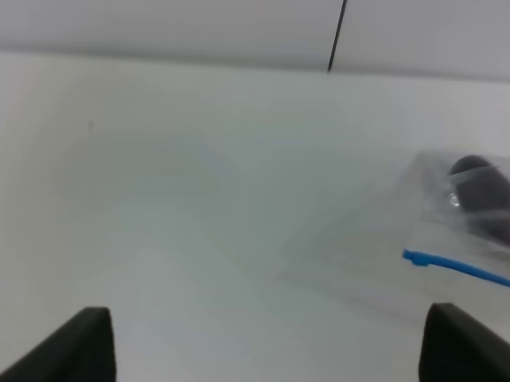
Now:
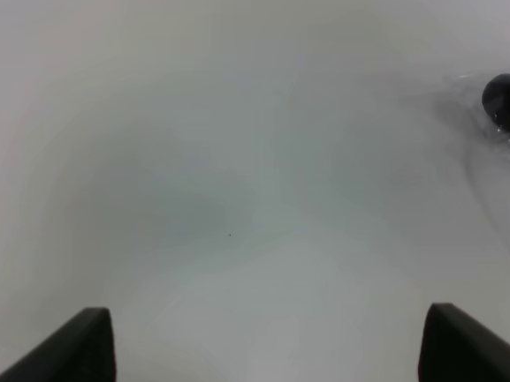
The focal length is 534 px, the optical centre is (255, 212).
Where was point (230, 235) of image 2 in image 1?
out of view
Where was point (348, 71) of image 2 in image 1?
[341, 238]
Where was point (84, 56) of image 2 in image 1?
[52, 244]
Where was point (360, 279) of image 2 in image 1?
out of view
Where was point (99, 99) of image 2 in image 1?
[71, 306]
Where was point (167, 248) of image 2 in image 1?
out of view
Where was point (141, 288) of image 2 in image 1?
out of view
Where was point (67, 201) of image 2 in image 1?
out of view
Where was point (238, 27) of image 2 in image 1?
[219, 187]
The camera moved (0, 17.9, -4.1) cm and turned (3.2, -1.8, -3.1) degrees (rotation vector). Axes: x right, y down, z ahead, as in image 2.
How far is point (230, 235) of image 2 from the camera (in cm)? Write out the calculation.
Same point in image 1: out of view, so can't triangulate
Depth by eye ≈ 37.8 cm
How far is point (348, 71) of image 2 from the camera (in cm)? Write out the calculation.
Same point in image 1: (341, 238)
Lens distortion: small
Corrected for the turn = (341, 238) rotated by (-3.2, 1.8, 3.1) degrees = (356, 273)
Parallax in y = 273 − 71 = 202 px
Pixels from centre = 273 − 212 = 61 px
Depth = (focal length × move down − pixels from centre × move ahead) / parallax = (534 × 17.9 − 61 × (-4.1)) / 202 = (9558.6 − (-250.1)) / 202 = 9808.7 / 202 = 48.6 cm
